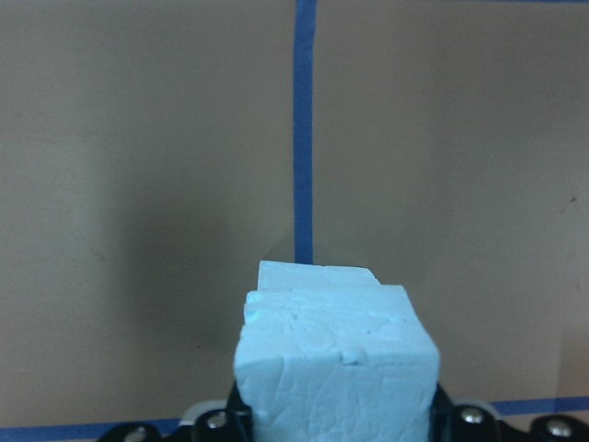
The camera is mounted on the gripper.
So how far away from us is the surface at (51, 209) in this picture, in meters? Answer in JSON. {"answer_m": 0.215}
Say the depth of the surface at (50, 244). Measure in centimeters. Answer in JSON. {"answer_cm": 21.9}
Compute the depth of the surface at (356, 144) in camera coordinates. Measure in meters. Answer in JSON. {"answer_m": 0.219}
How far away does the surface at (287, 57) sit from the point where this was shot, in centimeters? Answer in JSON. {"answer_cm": 20.8}
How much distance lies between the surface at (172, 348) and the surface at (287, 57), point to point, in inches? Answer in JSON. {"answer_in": 6.5}
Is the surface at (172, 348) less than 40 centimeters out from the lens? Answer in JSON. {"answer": true}
